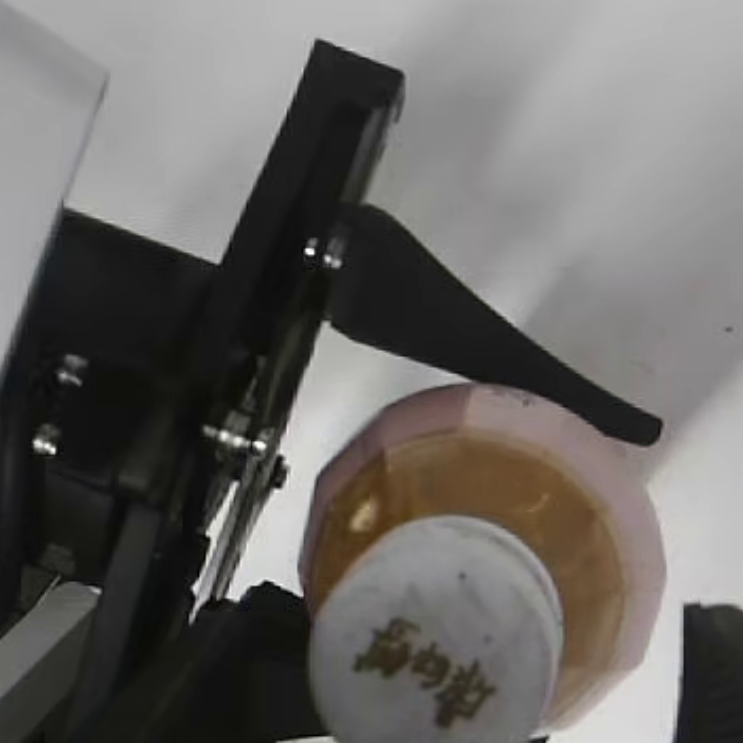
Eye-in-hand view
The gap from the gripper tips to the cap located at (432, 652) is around 0.4 in.
